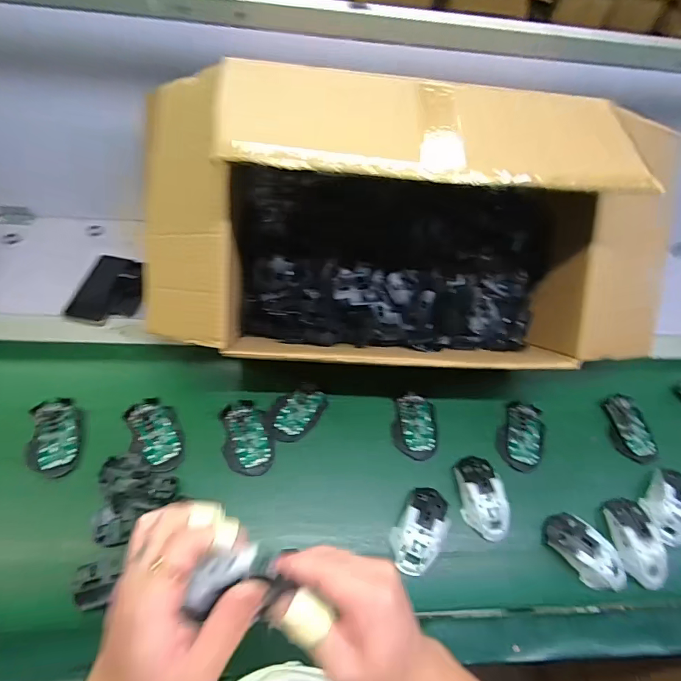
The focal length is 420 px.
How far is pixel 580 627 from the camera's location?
56.3 cm

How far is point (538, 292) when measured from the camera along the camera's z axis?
69.7 cm

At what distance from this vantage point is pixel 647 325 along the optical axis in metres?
0.65

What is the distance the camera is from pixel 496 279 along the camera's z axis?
68.7 cm

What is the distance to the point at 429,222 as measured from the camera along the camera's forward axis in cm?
67.0

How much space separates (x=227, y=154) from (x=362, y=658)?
16.94 inches

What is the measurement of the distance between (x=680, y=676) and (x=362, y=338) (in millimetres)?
774

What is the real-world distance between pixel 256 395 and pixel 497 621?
483mm

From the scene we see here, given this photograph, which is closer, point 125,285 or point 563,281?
point 563,281

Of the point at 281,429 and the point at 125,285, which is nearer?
the point at 281,429

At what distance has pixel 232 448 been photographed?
63.6 cm

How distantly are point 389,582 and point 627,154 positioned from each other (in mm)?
521

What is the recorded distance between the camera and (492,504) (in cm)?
61.1

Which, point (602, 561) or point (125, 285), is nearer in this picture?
point (602, 561)

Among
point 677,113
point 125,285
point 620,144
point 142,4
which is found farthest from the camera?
point 677,113

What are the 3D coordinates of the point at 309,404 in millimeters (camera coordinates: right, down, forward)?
(-50, 103, 682)

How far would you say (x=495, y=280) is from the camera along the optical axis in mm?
688

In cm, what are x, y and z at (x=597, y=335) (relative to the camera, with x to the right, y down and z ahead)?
(36.6, -0.7, 60.6)

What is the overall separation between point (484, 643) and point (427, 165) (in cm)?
59.1

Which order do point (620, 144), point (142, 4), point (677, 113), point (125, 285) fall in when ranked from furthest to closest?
point (677, 113)
point (125, 285)
point (142, 4)
point (620, 144)

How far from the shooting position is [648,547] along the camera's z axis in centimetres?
59.5

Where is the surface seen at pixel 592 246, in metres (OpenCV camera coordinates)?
(0.343, -0.127, 0.577)

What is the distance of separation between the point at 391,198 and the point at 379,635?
613 mm
